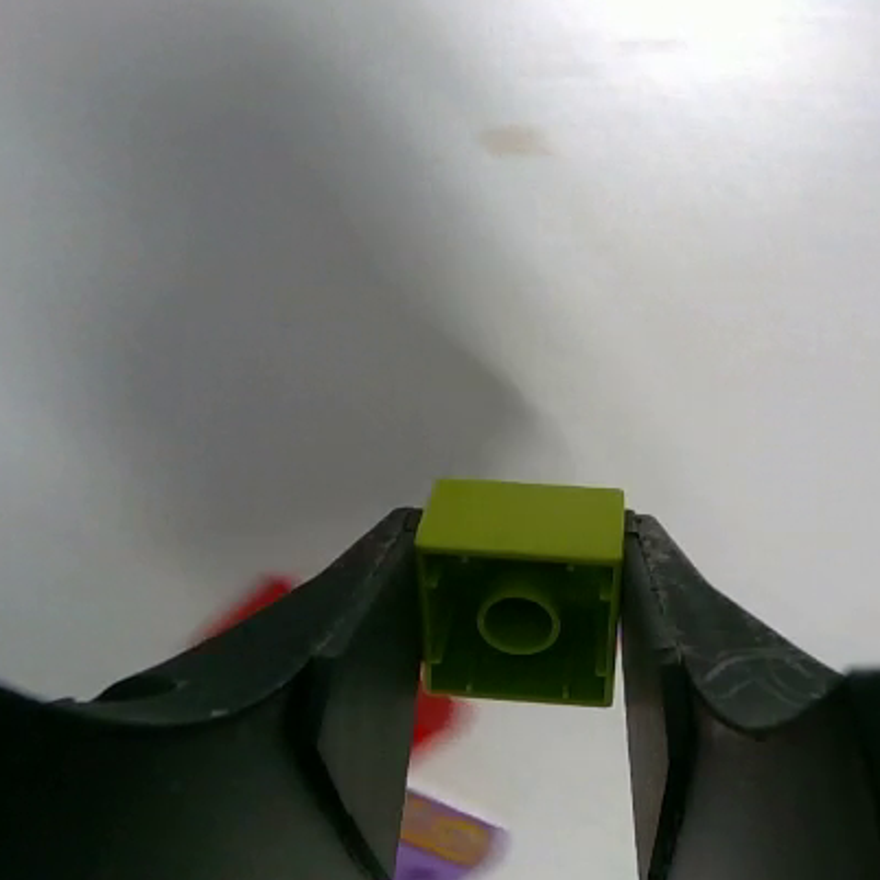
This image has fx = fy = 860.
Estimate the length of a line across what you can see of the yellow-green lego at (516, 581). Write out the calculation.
Actual span ≈ 3.7 cm
Edge pixels: (509, 700), (523, 483)
Apparent span = √((523 - 509)² + (700 - 483)²) = 217 px
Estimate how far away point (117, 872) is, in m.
0.050
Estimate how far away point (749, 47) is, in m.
0.163
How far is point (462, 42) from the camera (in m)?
0.155
